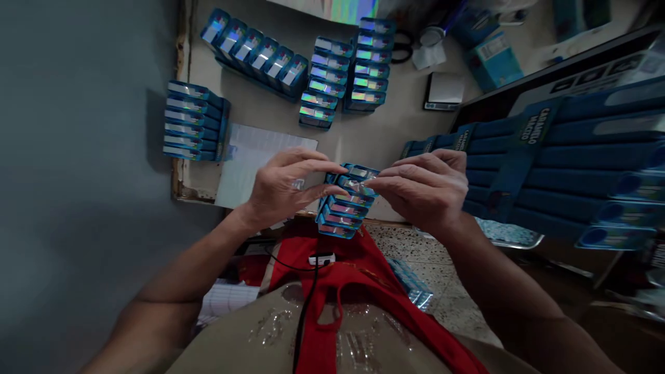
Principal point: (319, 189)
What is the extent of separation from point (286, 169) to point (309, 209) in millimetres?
405

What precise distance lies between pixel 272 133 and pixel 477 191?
1.618 feet

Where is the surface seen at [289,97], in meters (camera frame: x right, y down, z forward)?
(-0.078, -0.317, 0.431)

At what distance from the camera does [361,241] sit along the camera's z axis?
0.549 metres

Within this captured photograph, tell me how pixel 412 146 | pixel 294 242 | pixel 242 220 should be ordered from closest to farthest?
pixel 242 220 < pixel 412 146 < pixel 294 242

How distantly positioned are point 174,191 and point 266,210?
49.9 cm

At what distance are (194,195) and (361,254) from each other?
0.567 metres

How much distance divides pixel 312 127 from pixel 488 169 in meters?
0.403

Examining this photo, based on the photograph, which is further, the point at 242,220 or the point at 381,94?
the point at 381,94

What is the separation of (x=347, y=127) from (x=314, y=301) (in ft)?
1.675

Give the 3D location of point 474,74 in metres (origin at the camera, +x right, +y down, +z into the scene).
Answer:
(0.443, -0.433, 0.472)

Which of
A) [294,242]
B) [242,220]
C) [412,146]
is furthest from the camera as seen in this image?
[294,242]

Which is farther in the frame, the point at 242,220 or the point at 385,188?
the point at 242,220

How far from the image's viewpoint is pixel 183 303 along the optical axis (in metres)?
0.235

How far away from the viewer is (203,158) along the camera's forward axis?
406 millimetres

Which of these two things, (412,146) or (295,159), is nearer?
(295,159)

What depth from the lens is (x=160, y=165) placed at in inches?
17.47

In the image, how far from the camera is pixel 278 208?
18.3 cm

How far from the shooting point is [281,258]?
19.39 inches

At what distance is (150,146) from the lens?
40.5 centimetres

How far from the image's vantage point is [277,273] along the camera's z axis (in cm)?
43.2

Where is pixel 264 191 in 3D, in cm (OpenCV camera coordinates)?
(-5.6, 0.2, 17.1)

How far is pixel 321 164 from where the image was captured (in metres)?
0.173
